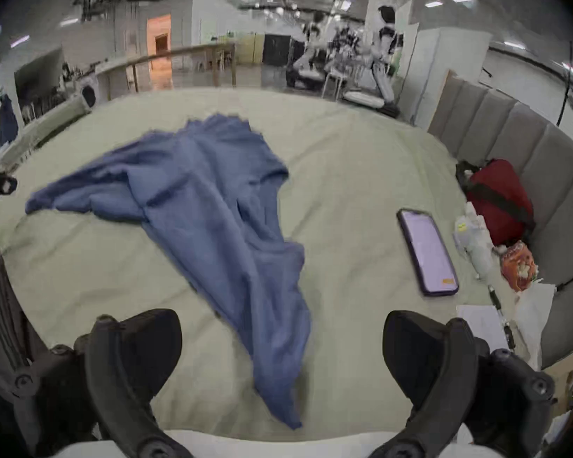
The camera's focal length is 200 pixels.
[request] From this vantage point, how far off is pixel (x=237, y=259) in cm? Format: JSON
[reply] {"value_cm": 20}
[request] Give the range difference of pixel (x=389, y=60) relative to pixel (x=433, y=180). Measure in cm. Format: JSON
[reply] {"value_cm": 97}
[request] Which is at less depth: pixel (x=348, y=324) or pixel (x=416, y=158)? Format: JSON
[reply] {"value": "pixel (x=348, y=324)"}
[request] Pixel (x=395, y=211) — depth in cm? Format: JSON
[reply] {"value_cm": 33}
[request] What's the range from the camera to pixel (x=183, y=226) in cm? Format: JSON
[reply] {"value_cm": 24}
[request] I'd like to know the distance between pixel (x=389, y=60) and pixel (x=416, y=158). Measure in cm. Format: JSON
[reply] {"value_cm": 192}
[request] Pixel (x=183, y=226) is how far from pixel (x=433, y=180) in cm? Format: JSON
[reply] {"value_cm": 60}
